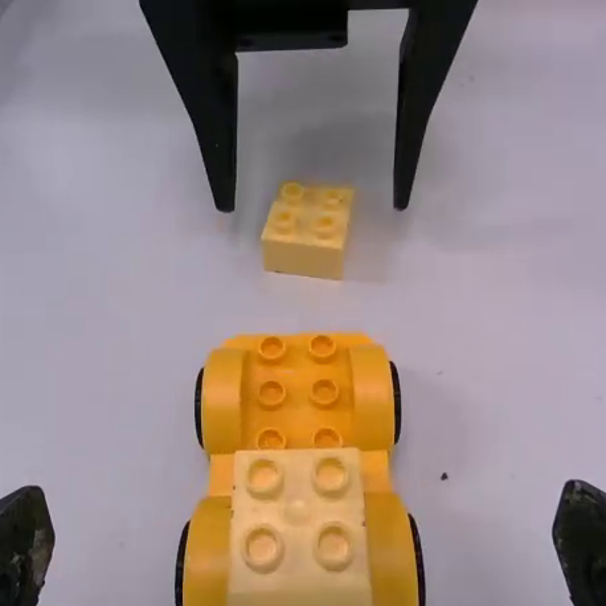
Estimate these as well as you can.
From this vantage point, how far off is the pale yellow block seen at (299,529) (inches)? Reply in plain English.
About 5 inches from the camera.
Before the grasp: does the loose block seen at (308,232) fit within a 2 inches grip aperture?
yes
How long would a straight line from the loose block seen at (308,232) to the pale yellow block seen at (299,529) be (inches)? Reply in plain English.
roughly 5 inches
